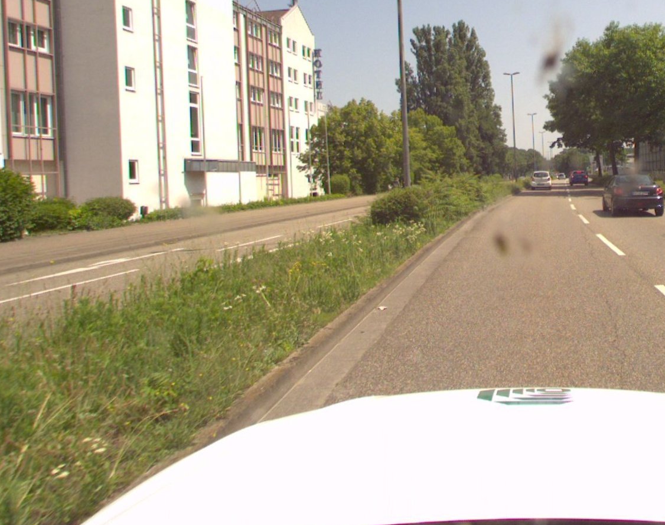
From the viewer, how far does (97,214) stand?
2593 cm

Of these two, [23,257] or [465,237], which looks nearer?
[465,237]

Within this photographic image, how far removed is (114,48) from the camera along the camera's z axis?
34.2 meters

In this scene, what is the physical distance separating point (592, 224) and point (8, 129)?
1149 inches

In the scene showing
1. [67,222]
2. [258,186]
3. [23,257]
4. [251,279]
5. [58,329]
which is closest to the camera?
[58,329]

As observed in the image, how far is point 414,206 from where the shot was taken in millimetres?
13296

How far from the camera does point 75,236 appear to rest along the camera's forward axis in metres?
23.5

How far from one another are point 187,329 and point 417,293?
11.2 ft

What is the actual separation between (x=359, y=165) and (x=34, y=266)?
3719 centimetres

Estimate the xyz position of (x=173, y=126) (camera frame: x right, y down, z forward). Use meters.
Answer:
(-8.94, -8.28, 38.57)

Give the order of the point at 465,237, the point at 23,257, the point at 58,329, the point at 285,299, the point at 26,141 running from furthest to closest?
the point at 26,141
the point at 23,257
the point at 465,237
the point at 285,299
the point at 58,329

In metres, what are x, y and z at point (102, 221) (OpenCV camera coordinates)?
(-8.02, -1.72, 25.30)

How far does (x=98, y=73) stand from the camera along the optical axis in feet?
114

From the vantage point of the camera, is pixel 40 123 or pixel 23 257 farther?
pixel 40 123

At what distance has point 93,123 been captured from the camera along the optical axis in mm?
35109

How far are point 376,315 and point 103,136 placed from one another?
104ft

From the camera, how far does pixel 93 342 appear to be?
4.62 meters

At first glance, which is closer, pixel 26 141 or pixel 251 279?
pixel 251 279

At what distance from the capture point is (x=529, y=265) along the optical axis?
8952mm

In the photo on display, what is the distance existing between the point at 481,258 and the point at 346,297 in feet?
13.2

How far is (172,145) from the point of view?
3856 centimetres

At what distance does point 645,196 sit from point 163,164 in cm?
2953

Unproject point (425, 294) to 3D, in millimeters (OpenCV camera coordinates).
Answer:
(1197, 426, 7356)
